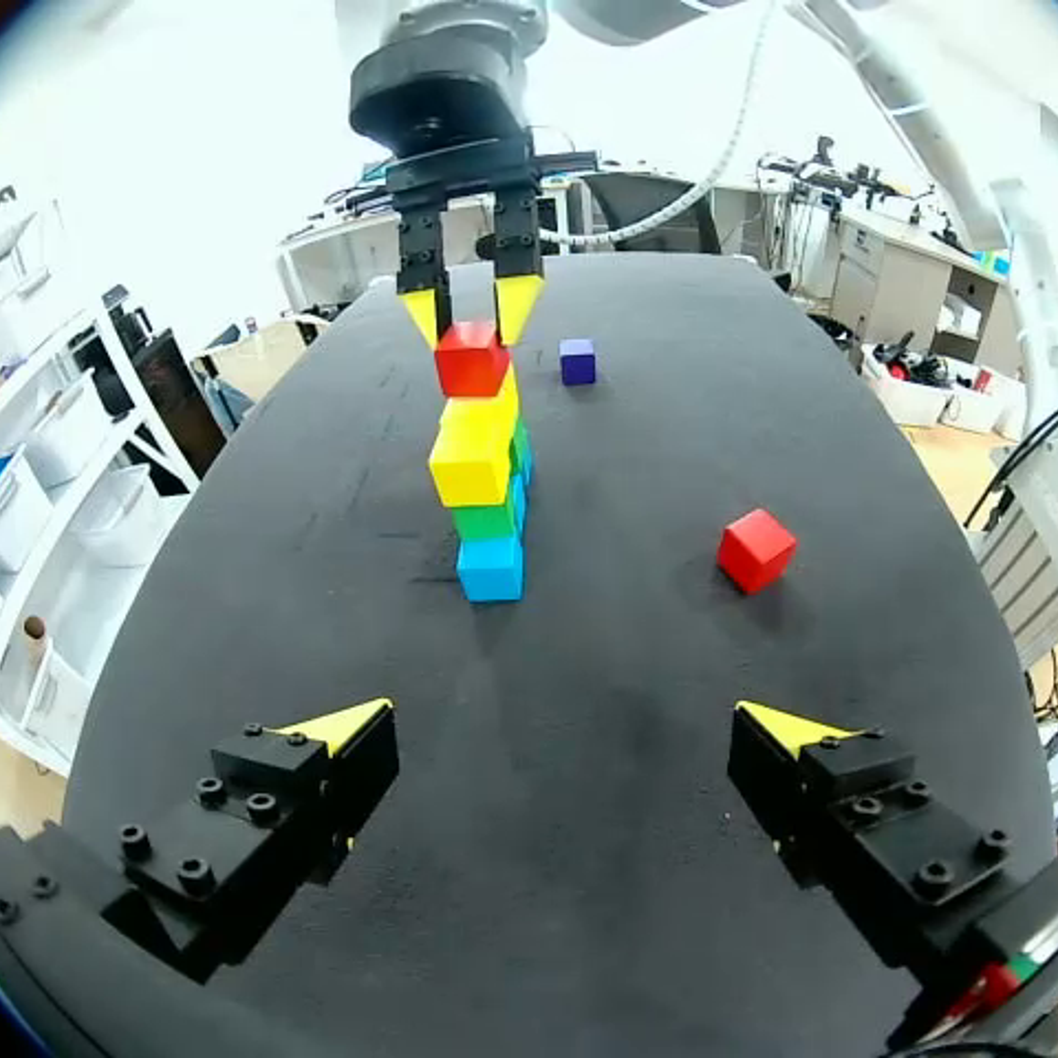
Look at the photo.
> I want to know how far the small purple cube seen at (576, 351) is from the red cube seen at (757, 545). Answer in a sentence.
The vector from the small purple cube seen at (576, 351) to the red cube seen at (757, 545) has a length of 240 mm.
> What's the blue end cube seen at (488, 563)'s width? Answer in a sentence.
The blue end cube seen at (488, 563) has a width of 35 mm.
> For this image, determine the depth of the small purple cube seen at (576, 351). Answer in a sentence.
The distance between the lens and the small purple cube seen at (576, 351) is 380 mm.
